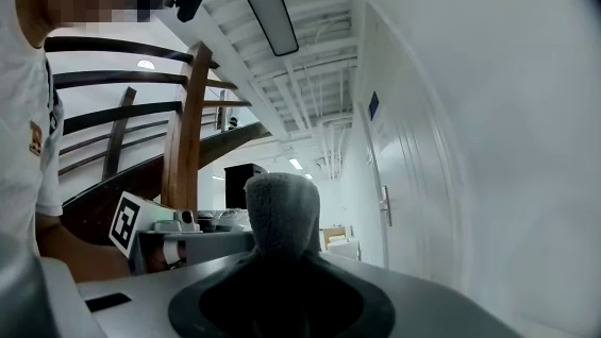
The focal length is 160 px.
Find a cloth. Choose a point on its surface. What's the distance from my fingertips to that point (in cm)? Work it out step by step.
Where the fingertips would meet: at (272, 246), depth ≈ 10.7 cm
Cloth: at (282, 209), depth ≈ 8.9 cm
Ahead = object depth − fingertip depth = 8.9 − 10.7 = -1.8 cm
Right of the fingertips ≈ 0.7 cm
Down from the fingertips ≈ -3.1 cm
Straight-line distance = √(ahead² + right² + down²) = √((-1.8)² + 0.7² + (-3.1)²) = 3.7 cm
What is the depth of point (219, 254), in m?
0.137
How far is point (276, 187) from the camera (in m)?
0.093
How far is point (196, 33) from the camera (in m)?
0.958
